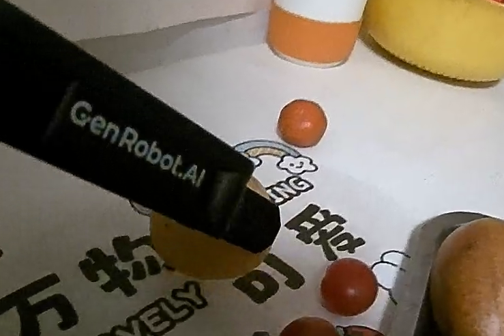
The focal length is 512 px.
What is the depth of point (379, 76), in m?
0.439
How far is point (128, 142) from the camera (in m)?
0.083
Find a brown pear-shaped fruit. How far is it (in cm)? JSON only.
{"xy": [491, 292], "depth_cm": 18.8}
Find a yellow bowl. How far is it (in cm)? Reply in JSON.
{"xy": [460, 32], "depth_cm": 40.7}
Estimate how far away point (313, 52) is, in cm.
41.3
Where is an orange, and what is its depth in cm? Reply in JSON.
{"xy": [301, 121], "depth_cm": 30.7}
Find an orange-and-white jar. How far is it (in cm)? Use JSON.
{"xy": [318, 20], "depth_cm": 39.4}
